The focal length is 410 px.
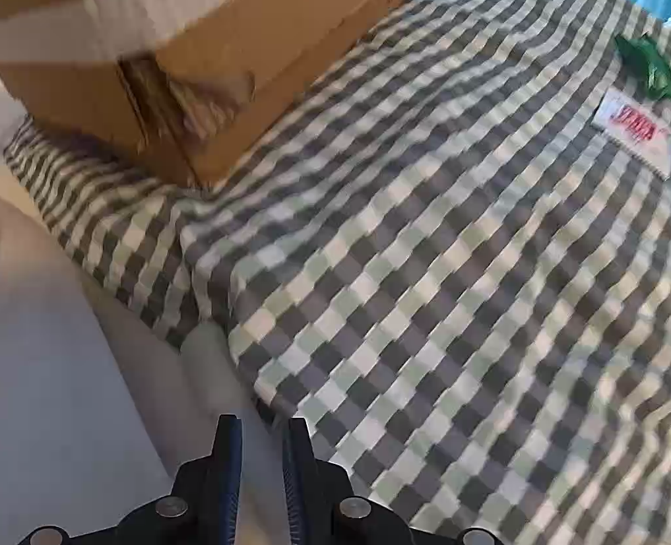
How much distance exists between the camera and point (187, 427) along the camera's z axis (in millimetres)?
135

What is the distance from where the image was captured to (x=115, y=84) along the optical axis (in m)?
0.134

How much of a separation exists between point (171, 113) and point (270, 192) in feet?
0.181

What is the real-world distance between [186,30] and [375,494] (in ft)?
0.608

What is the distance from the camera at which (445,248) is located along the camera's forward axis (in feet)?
0.521

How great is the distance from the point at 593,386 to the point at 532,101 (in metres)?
0.169

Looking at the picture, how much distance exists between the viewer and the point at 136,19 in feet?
0.374

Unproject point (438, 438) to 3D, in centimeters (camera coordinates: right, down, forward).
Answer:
(3.6, 5.4, 12.5)

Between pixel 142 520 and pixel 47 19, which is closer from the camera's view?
pixel 142 520

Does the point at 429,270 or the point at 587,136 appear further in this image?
the point at 587,136

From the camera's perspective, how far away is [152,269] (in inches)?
6.32

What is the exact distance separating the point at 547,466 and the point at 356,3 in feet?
0.942

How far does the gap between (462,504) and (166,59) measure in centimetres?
19.4

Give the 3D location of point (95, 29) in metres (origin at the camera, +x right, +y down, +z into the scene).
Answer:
(-0.078, -0.091, 0.107)

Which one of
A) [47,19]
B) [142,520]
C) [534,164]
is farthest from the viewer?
[534,164]

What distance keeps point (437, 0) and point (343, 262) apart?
0.277 m

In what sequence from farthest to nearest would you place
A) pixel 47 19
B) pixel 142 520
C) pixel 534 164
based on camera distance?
pixel 534 164 > pixel 47 19 > pixel 142 520

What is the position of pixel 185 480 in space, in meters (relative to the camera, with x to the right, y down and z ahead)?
(-0.033, 0.047, 0.079)

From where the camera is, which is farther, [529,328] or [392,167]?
[392,167]

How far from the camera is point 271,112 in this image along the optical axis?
0.208m

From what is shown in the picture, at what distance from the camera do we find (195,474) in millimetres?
81

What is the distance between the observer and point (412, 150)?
0.606 ft

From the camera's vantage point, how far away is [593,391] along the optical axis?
131 mm
